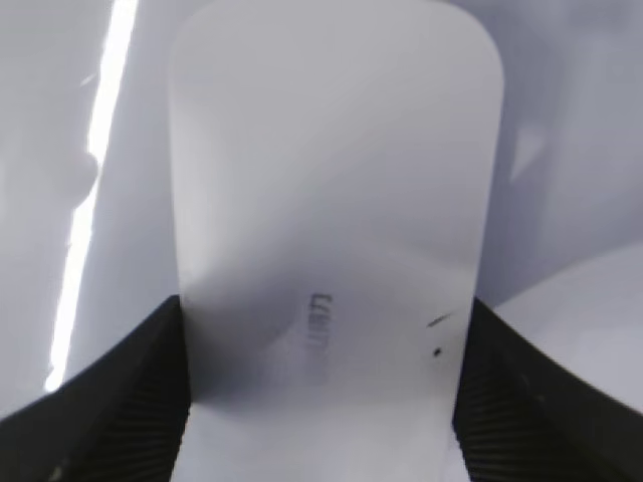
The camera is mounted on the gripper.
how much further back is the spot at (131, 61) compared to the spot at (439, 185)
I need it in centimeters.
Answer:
3.6
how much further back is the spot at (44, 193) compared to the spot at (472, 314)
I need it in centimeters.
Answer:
3.9
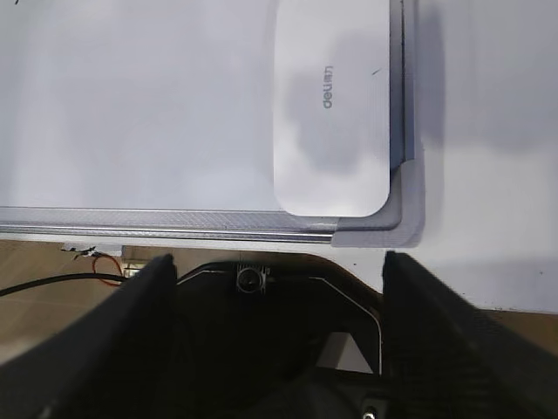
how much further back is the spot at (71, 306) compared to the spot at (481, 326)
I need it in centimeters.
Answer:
129.1
